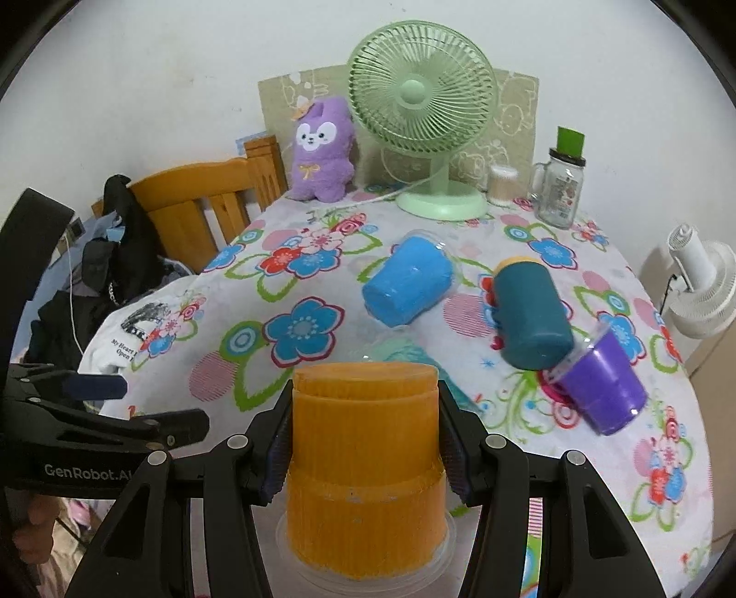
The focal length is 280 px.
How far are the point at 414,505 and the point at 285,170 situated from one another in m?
0.693

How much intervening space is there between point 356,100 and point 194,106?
1.660 feet

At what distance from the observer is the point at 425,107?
11.32 inches

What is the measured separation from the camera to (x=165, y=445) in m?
0.092

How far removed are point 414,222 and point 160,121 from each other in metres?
0.780

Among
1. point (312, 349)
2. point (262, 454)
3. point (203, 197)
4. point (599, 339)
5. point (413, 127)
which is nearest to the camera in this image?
point (262, 454)

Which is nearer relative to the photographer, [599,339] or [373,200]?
[599,339]

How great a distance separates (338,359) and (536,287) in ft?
0.633

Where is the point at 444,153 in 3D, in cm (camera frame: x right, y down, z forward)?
(11.6, -23.8, 35.9)

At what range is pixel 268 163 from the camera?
544mm

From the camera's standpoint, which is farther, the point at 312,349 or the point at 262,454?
the point at 312,349

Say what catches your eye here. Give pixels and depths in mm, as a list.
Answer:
- teal cup (533, 315): 205 mm
- small white container (501, 184): 449 mm
- wooden chair (203, 206): 692 mm
- purple plush toy (322, 151): 465 mm
- green lid (570, 142): 312 mm
- green fan (422, 115): 298 mm

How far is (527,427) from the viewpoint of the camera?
7.32 inches

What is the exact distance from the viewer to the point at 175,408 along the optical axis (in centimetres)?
21.9

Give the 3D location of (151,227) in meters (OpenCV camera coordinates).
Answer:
(-0.717, -0.294, 0.716)

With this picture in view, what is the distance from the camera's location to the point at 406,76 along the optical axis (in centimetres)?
26.2

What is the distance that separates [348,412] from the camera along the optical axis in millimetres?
80

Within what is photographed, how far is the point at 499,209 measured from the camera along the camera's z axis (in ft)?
1.530
